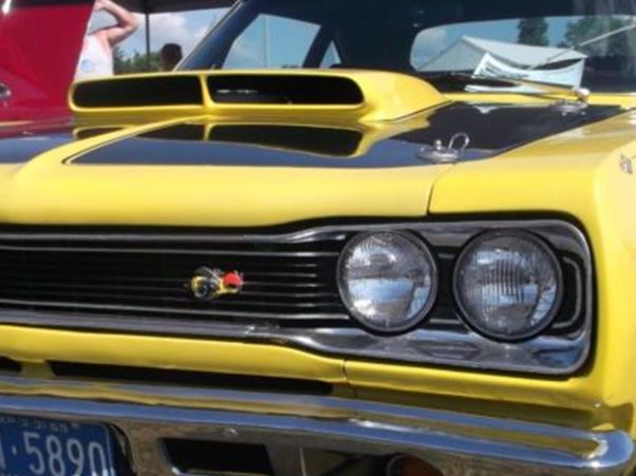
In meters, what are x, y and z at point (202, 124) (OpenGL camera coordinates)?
(-0.28, 0.27, -2.72)

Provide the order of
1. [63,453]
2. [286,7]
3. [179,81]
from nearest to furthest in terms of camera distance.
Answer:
[63,453]
[179,81]
[286,7]

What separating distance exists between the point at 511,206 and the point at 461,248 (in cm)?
12

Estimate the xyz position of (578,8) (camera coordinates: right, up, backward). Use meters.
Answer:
(0.76, 0.67, -3.46)

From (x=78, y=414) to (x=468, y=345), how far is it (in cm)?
75

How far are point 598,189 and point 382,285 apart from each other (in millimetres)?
387

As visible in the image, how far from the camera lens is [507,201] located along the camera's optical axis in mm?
1874

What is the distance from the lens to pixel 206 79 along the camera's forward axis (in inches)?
117

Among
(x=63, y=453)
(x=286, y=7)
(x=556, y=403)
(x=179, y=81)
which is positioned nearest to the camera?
(x=556, y=403)

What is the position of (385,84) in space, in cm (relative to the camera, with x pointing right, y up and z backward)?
(16, 37, -283)

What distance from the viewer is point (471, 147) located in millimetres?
2231

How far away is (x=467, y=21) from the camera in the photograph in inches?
139

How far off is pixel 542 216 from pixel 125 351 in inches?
30.8

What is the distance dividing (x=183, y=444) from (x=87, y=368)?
24 centimetres

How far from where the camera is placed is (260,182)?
2.02m

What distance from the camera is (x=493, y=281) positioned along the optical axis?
192 cm

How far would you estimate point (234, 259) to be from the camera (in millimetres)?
2027

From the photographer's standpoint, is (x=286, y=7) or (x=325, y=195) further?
(x=286, y=7)

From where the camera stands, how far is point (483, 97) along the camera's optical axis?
10.3ft

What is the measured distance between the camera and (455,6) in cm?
356

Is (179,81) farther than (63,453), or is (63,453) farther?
(179,81)

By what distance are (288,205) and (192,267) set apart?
0.73 feet
